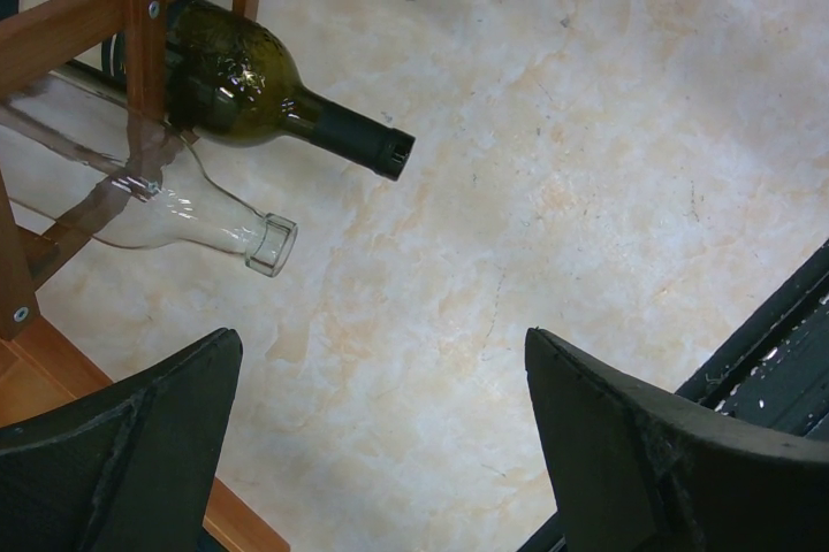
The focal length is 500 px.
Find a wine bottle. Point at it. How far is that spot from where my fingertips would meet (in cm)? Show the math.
Where the fingertips would meet: pixel (379, 340), depth: about 14.9 cm
Wine bottle: pixel (101, 167), depth: about 22.4 cm
Ahead = object depth - fingertip depth = 22.4 - 14.9 = 7.5 cm
Right of the fingertips: about -12.6 cm
Down from the fingertips: about -6.9 cm
Distance = sqrt(ahead^2 + right^2 + down^2) = sqrt(7.5^2 + (-12.6)^2 + (-6.9)^2) = 16.2 cm
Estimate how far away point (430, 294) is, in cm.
38.5
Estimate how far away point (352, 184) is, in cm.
38.2
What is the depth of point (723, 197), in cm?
38.3
